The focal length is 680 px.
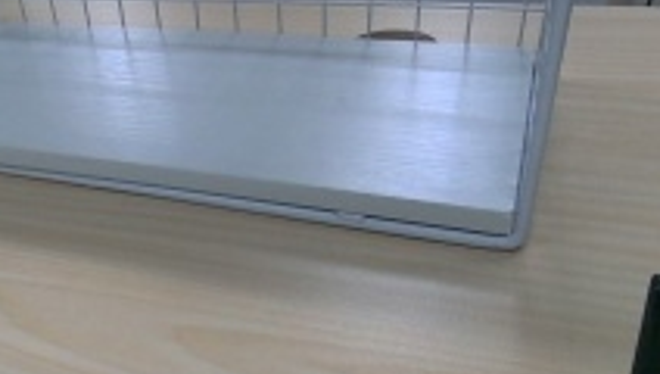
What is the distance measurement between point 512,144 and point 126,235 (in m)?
0.155

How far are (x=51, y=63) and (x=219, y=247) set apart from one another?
19.5 cm

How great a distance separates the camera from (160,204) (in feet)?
0.898

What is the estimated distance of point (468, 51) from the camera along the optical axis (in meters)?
0.368

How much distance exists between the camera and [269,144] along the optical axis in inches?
11.42

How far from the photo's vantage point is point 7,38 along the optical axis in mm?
414

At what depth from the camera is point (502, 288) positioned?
228 mm

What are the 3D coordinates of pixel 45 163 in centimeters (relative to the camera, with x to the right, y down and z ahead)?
(-12.4, -1.1, 28.2)

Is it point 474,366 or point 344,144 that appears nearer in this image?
point 474,366

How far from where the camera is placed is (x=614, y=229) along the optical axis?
25.7 centimetres

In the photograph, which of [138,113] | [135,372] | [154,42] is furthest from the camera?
[154,42]

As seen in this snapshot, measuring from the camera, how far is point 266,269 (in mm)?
237

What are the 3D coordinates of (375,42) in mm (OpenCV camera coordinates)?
(23, -78, 381)

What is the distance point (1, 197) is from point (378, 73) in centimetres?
18.9

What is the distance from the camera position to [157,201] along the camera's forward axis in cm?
27.5

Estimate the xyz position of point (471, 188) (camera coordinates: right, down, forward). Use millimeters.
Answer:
(50, 1, 254)

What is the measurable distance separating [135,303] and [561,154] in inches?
7.42

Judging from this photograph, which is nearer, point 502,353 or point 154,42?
point 502,353

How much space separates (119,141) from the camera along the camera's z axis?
294 millimetres

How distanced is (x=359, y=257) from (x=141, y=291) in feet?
0.256

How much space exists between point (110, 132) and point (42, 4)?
27.0cm

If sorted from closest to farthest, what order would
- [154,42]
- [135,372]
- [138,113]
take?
1. [135,372]
2. [138,113]
3. [154,42]

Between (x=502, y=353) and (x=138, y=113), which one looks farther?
(x=138, y=113)
